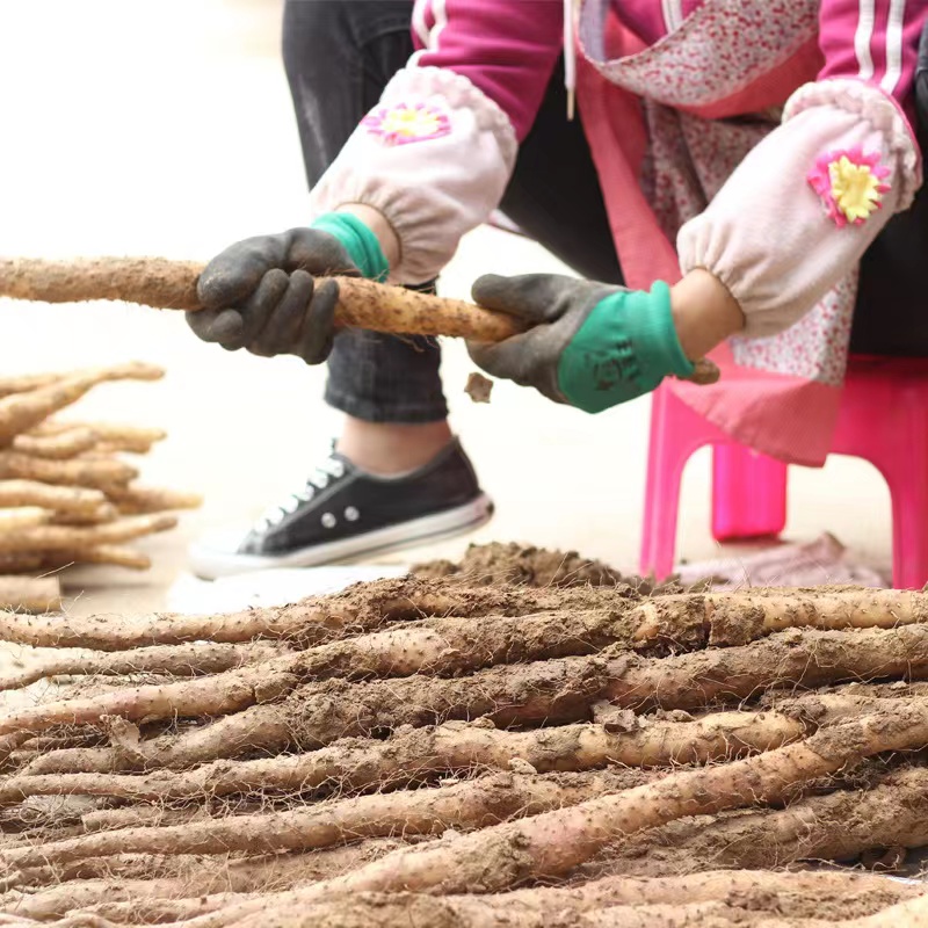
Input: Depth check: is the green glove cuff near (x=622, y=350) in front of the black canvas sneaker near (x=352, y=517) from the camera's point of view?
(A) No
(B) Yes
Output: B
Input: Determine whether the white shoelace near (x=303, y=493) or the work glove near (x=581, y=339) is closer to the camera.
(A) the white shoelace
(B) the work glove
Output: B
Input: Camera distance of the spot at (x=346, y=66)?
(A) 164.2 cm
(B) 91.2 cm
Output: A
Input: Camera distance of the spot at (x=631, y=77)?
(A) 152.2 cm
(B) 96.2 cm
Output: A
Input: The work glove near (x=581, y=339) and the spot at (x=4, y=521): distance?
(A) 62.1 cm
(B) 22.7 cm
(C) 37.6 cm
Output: A
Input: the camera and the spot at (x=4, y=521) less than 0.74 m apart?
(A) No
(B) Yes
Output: A
